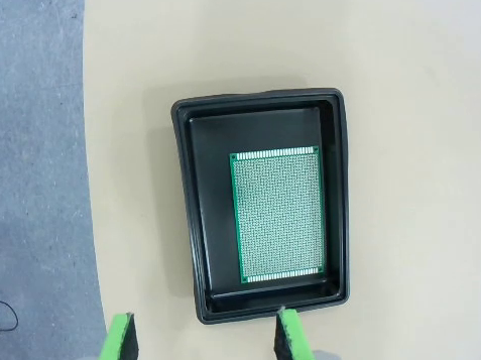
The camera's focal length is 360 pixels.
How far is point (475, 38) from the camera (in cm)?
28.4
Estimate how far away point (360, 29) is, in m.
0.28
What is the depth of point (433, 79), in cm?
29.5
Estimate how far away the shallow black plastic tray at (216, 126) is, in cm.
30.0
